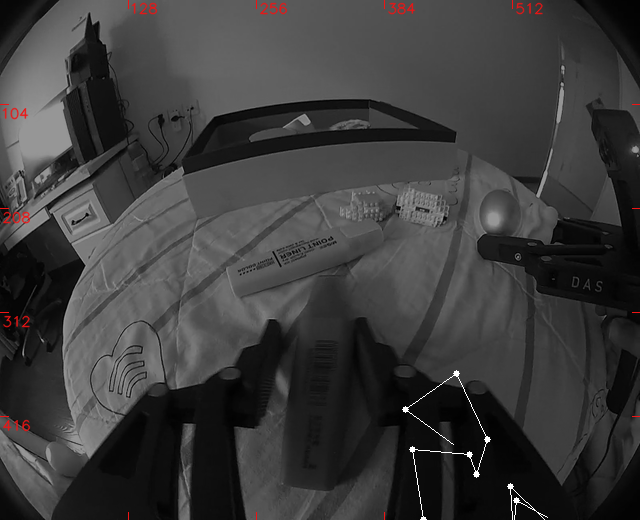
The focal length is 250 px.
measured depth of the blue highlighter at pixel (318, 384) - 89 mm
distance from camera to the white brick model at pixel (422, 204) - 171 mm
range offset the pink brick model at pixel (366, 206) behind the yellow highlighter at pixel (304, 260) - 35 mm
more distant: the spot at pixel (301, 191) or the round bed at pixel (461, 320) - The spot at pixel (301, 191)
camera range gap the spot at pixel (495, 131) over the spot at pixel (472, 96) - 233 mm
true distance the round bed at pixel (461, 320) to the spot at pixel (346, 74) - 1397 mm
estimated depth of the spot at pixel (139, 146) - 785 mm
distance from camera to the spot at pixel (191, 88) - 883 mm
